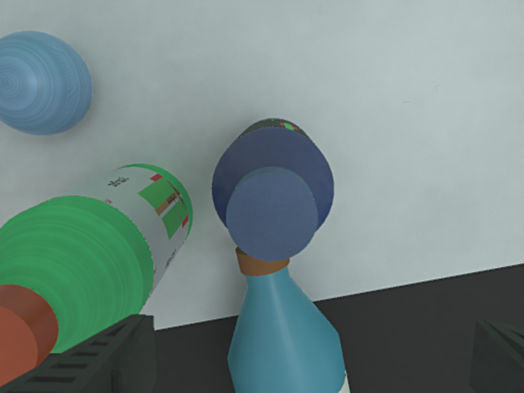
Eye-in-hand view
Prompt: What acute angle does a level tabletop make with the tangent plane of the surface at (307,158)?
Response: 64 degrees

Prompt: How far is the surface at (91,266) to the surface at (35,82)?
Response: 111 mm

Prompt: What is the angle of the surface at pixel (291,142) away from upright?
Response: 26 degrees

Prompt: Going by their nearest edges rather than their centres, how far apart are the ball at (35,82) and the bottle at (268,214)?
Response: 85 mm

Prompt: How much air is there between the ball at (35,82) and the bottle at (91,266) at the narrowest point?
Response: 32 mm

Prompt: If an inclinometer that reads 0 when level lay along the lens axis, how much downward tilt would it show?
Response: 77 degrees

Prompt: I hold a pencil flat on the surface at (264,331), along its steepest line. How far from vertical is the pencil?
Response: 60 degrees

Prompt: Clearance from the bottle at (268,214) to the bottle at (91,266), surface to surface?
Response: 35 mm

